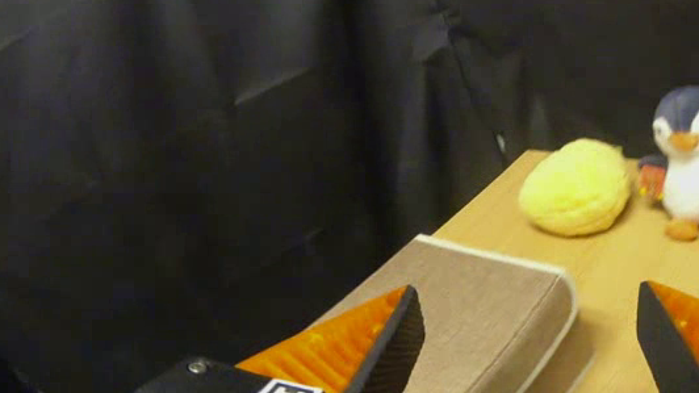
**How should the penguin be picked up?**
Gently, around its body

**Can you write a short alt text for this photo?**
A gripper with orange-lined fingers reaches over a wooden table holding soft toys and a fabric-covered item, with a black curtain behind.

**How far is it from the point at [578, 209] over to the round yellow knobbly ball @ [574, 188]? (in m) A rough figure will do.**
I'd say 0.03m.

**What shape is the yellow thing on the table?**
It is rounded, like a slightly lumpy ball or egg.

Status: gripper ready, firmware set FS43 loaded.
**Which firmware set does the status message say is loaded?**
The status message says firmware set FS43 is loaded.

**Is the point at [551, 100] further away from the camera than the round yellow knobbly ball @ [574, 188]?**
yes

